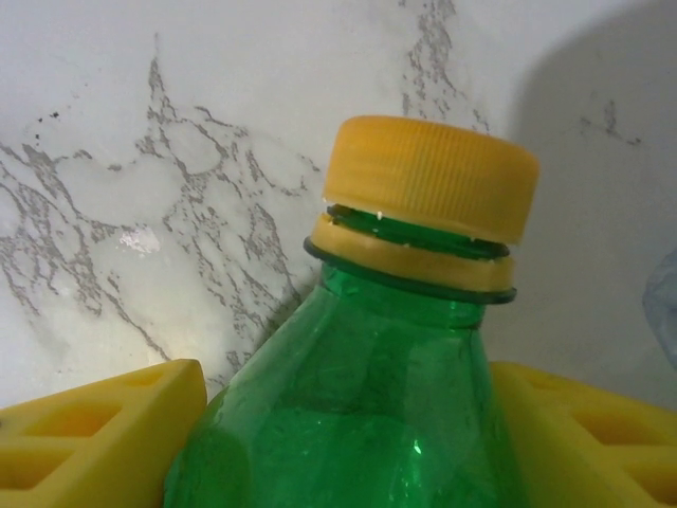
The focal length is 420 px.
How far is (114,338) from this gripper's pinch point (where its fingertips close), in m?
0.05

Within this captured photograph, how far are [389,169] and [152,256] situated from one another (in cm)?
5.7

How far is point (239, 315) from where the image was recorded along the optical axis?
0.10 meters

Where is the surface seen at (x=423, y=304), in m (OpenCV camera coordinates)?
(0.015, 0.009, 0.070)

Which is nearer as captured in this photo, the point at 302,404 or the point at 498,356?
the point at 302,404

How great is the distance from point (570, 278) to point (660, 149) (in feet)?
0.11

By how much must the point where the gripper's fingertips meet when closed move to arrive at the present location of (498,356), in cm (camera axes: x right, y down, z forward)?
(3.9, -0.4, 0.6)

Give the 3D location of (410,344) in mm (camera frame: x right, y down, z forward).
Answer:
(12, 15, 69)

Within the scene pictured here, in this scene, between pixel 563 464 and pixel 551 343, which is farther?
pixel 551 343

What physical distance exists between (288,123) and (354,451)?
0.06 metres

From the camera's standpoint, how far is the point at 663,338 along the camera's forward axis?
101mm

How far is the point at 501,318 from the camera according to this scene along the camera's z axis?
0.323 ft

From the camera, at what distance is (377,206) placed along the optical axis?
67 millimetres

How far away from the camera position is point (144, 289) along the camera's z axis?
93 millimetres

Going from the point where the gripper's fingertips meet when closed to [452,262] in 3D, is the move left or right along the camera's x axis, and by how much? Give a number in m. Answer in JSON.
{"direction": "right", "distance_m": 0.018}

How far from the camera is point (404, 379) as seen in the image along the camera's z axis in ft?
0.22

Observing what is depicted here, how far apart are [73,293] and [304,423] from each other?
0.06 m

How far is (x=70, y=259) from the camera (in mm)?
91

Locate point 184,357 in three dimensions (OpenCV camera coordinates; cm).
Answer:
(-3.6, 2.5, 9.7)

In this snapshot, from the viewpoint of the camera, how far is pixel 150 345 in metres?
0.10

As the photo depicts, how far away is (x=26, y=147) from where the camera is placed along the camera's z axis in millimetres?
85

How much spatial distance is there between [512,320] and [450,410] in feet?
0.13

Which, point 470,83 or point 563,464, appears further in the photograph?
point 470,83

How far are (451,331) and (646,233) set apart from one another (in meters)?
0.06
